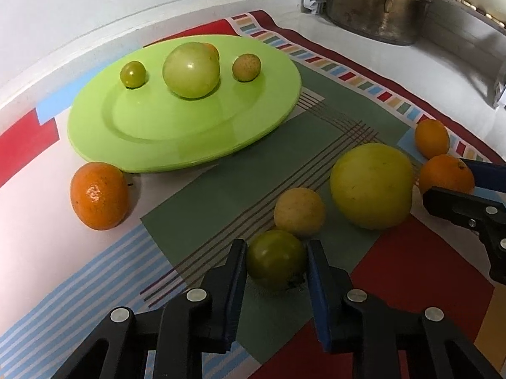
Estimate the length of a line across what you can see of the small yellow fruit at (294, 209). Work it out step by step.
Real size ≈ 2.8 cm
Opposite edges: (276, 202), (324, 221)
Size in pixels = √((324 - 276)² + (221 - 202)²) = 52 px
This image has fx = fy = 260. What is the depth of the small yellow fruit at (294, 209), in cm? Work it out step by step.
Distance = focal length · real size / size in pixels = 260 · 2.8 / 52 = 14.0 cm
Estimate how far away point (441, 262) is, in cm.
13.8
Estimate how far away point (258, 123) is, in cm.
17.9
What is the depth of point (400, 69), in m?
0.31
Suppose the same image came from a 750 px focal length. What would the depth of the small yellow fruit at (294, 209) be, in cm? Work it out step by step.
Distance = focal length · real size / size in pixels = 750 · 2.8 / 52 = 40.4 cm
